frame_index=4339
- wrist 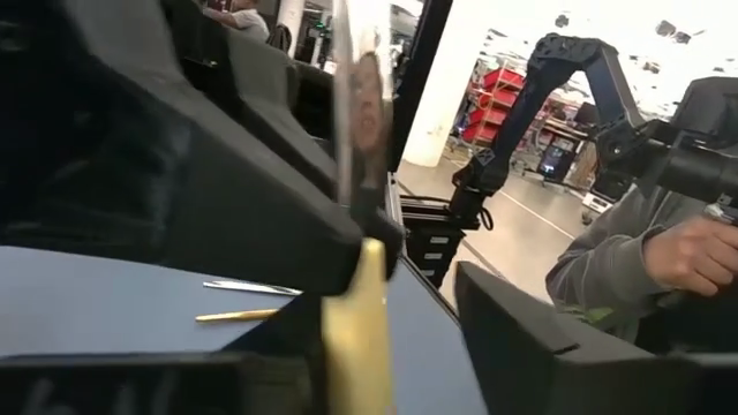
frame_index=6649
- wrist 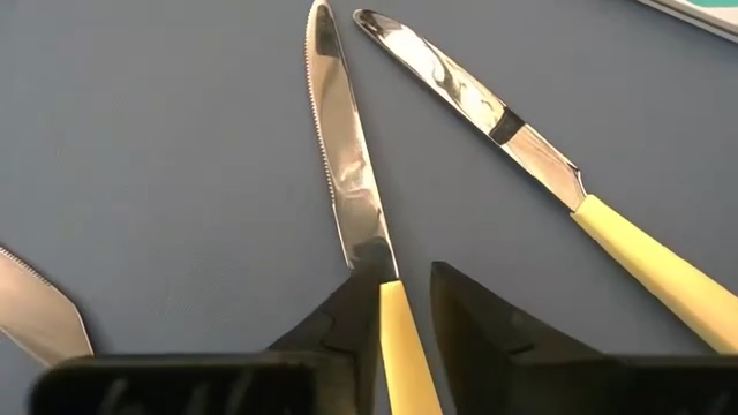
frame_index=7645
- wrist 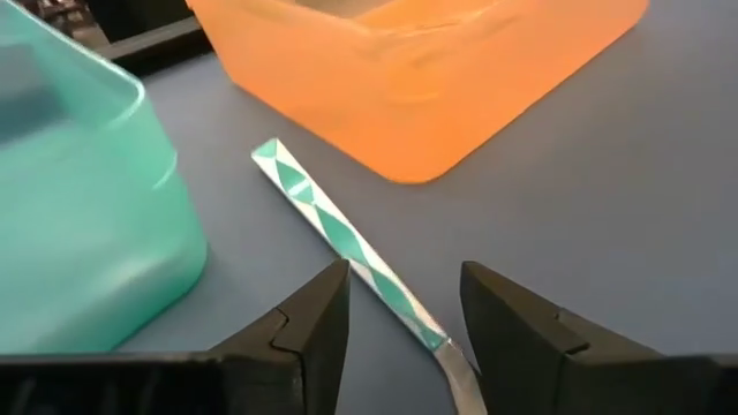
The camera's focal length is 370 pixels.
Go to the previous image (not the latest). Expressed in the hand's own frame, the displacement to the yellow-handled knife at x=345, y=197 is 1.9 centimetres left, 1.8 centimetres up and 2.0 centimetres forward.
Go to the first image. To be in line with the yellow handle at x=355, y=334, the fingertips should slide 1.3 centimetres left.
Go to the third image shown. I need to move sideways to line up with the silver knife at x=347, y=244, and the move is 1.9 centimetres left.
